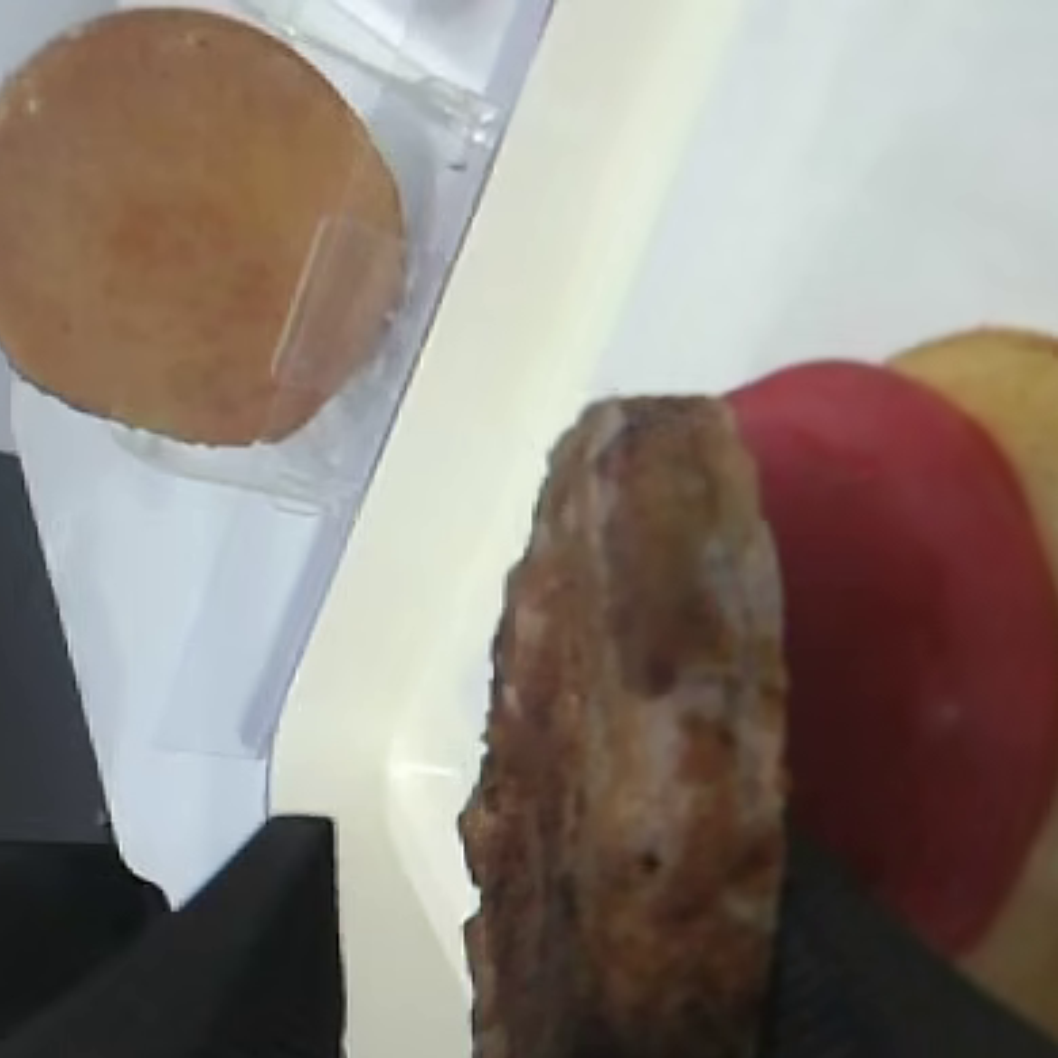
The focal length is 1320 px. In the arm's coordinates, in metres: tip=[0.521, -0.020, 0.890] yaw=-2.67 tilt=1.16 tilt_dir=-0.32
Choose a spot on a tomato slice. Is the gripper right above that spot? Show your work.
Tomato slice: at (926, 638)
Going straight down, the gripper lands at: (1011, 925)
Gap right in the image ≈ 0.012 m (measured parallel to the ground, though from here the point appears left of the landing spot)
Gap up in the image ≈ 0.028 m
Image right, in the arm's axes = (cos(yaw), sin(yaw)) = (cos(-2.67), sin(-2.67)) = (-0.891, -0.454)
Image up, in the arm's axes = (-sin(yaw), cos(yaw)) = (0.454, -0.891)
Move = gap right × image right + gap up × image up = 0.012 × (-0.891, -0.454) + 0.028 × (0.454, -0.891) = (0.002, -0.030) m
Goal = tip + move = (0.521, -0.020) + (0.002, -0.030) = (0.523, -0.050) m
Length of the move = √(0.002² + (-0.030)²) = 0.030 m
Lined up (within 0.02 m)? 0.030 ≥ 0.02, so no
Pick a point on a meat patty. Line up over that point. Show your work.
Meat patty: at (625, 812)
Going straight down, the gripper lands at: (1011, 925)
Gap right in the image ≈ 0.031 m (measured parallel to the ground, though from here the point appears left of the landing spot)
Gap up in the image ≈ 0.001 m
Image right, in the arm's axes = (cos(yaw), sin(yaw)) = (cos(-2.67), sin(-2.67)) = (-0.891, -0.454)
Image up, in the arm's axes = (-sin(yaw), cos(yaw)) = (0.454, -0.891)
Move = gap right × image right + gap up × image up = 0.031 × (-0.891, -0.454) + 0.001 × (0.454, -0.891) = (-0.027, -0.015) m
Goal = tip + move = (0.521, -0.020) + (-0.027, -0.015) = (0.494, -0.035) m
Length of the move = √((-0.027)² + (-0.015)²) = 0.031 m
Lined up already (within 0.02 m)? 0.031 ≥ 0.02, so no
